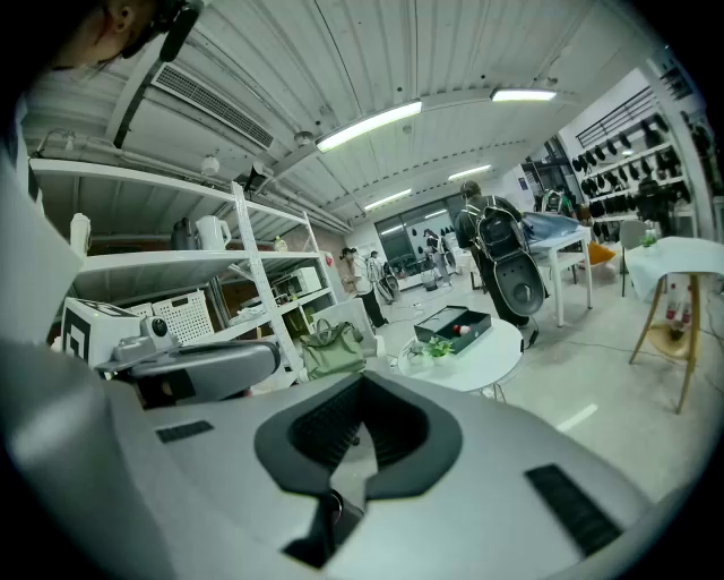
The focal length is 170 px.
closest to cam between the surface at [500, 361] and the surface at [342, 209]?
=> The closer one is the surface at [500, 361].
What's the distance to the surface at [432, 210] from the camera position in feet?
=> Its depth is about 14.5 ft.
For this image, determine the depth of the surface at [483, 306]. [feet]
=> 7.2 ft or so.
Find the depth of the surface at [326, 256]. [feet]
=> Estimated at 7.2 ft.
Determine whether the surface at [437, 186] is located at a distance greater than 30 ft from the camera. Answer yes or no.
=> No.
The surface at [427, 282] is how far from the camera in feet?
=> It's roughly 13.9 ft from the lens.
